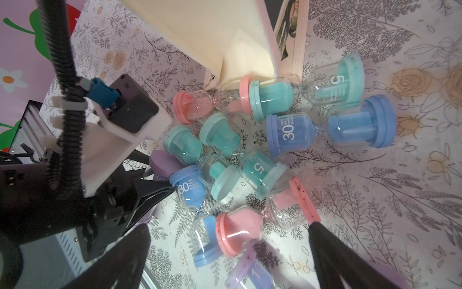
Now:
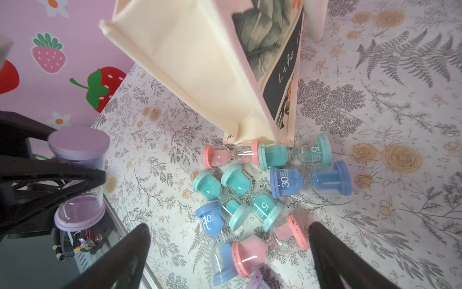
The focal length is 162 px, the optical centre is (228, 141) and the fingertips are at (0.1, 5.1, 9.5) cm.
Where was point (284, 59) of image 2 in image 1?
out of view
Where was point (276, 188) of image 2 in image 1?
[276, 143]
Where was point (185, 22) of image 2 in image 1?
out of view
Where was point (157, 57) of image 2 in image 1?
out of view
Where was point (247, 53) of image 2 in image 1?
out of view
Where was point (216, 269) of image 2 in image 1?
[198, 247]
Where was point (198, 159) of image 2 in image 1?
[173, 113]
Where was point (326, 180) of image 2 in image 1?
[349, 127]
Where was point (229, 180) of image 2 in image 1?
[211, 136]
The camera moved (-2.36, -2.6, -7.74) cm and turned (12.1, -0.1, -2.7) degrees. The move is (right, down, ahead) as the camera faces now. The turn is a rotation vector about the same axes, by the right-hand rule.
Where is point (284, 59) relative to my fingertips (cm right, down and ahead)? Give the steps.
Match in image 1: out of view, so can't triangulate
Estimated depth ≈ 19.2 cm
Right of the camera ≈ 6.7 cm
Down from the camera ≈ -9.1 cm
From the fingertips = (right, down, depth) - fingertips = (6.7, -9.1, 19.2) - (0.1, 5.1, 9.5) = (6.6, -14.2, 9.7) cm
Would the fingertips close on that exact spot? no
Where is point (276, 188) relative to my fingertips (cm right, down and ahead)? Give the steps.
Match in image 1: (276, 143)
Lens distortion: small
Corrected for the turn = (276, 143) rotated by (-12.1, 0.1, 2.7) degrees = (277, 180)
Parallax in y = 180 - 188 = -8 px, too small to triangulate
Estimated depth ≈ 23.4 cm
Right of the camera ≈ 7.1 cm
Down from the camera ≈ 6.4 cm
From the fingertips = (right, down, depth) - fingertips = (7.1, 6.4, 23.4) - (0.1, 5.1, 9.5) = (7.0, 1.3, 13.9) cm
Would the fingertips close on that exact spot? no
